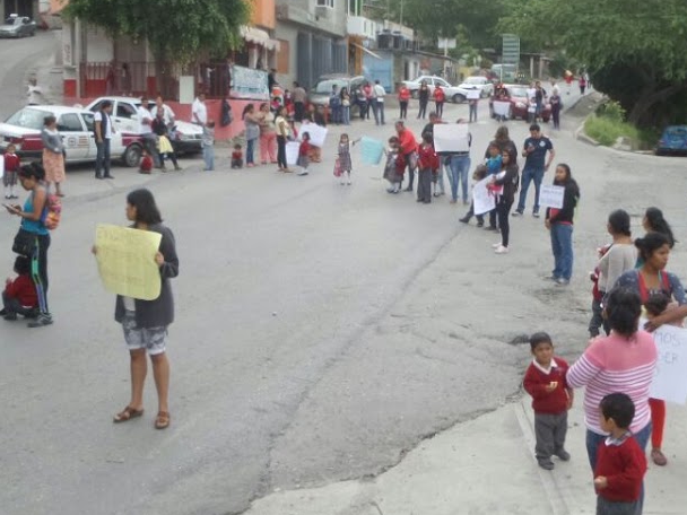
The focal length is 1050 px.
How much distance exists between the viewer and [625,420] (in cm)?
524

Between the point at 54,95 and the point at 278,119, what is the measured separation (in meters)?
14.3

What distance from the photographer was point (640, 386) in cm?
612

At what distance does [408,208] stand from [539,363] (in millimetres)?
12477

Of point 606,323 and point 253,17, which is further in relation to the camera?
point 253,17

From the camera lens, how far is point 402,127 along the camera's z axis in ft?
69.5

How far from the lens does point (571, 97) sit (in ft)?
219

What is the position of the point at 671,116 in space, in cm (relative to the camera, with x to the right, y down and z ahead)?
(1616, -693, 5128)

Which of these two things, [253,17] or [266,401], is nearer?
[266,401]

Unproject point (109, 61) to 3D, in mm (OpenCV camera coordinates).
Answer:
(-8076, -6757, 35971)

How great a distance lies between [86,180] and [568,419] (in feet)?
55.6

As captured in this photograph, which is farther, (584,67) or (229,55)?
(584,67)

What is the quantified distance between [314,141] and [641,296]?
18.4 m

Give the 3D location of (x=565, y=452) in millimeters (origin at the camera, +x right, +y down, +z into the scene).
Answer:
(1557, 1365, 7363)

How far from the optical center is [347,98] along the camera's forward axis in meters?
42.0

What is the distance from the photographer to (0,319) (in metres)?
10.6

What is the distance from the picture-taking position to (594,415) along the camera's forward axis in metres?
6.09

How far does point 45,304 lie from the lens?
411 inches

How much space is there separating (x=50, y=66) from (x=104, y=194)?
25.3 meters

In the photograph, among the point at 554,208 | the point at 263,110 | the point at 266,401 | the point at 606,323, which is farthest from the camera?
the point at 263,110

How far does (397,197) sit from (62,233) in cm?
733

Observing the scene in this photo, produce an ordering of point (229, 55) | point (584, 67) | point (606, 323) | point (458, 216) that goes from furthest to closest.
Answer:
1. point (584, 67)
2. point (229, 55)
3. point (458, 216)
4. point (606, 323)

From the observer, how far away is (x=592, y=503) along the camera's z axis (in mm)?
6585
